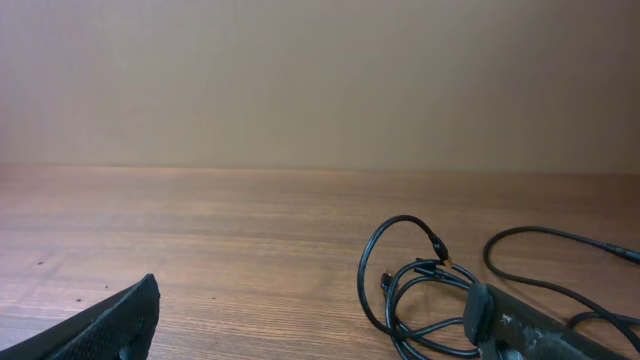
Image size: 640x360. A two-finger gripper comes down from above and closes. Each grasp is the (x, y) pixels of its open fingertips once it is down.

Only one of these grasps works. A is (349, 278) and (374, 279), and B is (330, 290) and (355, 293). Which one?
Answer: A

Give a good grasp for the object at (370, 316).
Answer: [[348, 278], [374, 281]]

